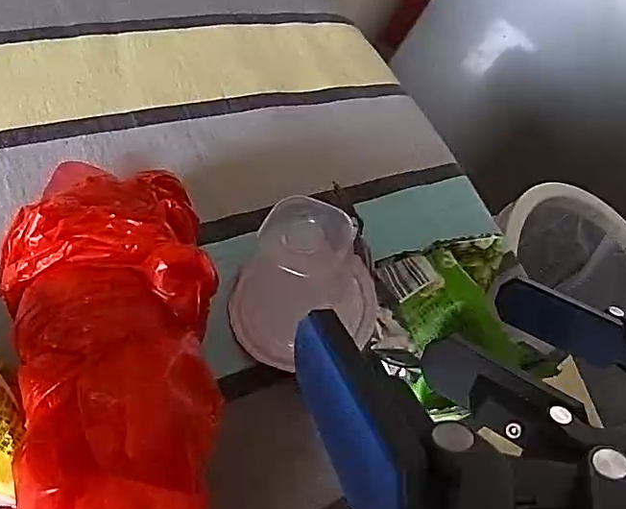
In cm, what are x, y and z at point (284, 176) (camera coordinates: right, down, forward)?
(-1.1, -3.0, 22.9)

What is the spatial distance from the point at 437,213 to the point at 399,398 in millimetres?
176

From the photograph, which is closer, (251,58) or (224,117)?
(224,117)

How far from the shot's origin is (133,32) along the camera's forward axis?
0.759ft

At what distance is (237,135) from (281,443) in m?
0.119

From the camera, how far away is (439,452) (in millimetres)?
84

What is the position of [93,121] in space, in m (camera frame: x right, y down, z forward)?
(-0.079, -0.048, 0.199)

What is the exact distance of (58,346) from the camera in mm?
108

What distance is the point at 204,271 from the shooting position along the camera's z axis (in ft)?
0.429

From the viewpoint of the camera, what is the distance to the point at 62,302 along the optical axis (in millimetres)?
115

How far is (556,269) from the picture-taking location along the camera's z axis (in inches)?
18.81

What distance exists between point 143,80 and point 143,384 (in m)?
0.153

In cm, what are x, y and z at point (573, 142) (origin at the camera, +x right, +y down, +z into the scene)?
(37.6, -13.7, 76.7)

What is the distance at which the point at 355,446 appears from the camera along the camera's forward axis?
0.093 meters

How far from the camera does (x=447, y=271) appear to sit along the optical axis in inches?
8.01

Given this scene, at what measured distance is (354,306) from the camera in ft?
0.615

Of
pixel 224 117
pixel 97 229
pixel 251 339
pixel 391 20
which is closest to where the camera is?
pixel 97 229

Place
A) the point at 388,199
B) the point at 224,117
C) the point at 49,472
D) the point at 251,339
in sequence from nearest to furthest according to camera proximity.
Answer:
the point at 49,472
the point at 251,339
the point at 224,117
the point at 388,199

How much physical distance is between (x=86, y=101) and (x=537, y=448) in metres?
0.190

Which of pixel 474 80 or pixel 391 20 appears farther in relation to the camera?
pixel 391 20

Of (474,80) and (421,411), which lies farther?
(474,80)

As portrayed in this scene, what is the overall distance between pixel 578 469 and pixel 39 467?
0.303ft

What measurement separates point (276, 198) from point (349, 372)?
0.128 m
